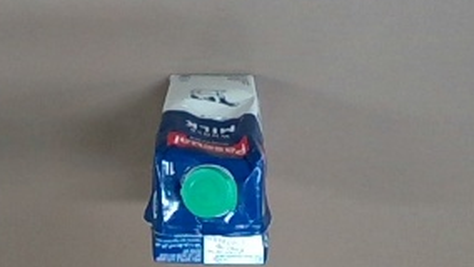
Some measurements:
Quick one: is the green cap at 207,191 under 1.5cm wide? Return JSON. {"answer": false}
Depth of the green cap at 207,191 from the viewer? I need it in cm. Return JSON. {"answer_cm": 39.0}
